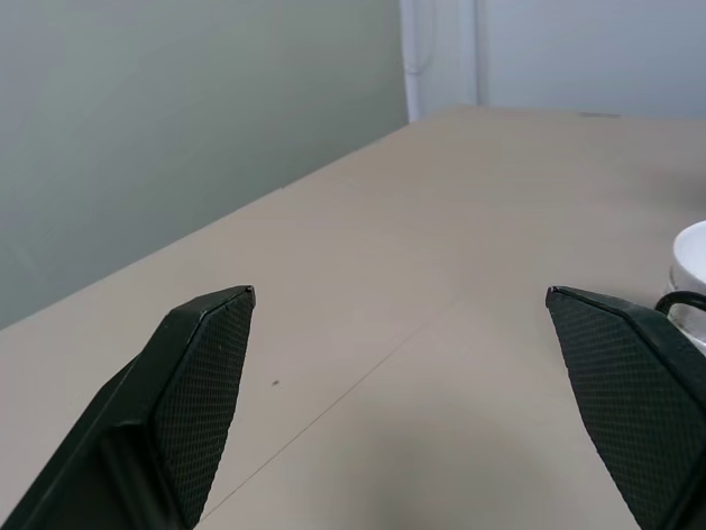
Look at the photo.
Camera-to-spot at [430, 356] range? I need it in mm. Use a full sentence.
Measured from the camera, the spot at [430, 356] is 359 mm away.
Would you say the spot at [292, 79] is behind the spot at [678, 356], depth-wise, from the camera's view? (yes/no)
Yes.
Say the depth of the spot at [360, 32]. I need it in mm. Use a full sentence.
The spot at [360, 32] sits 963 mm from the camera.
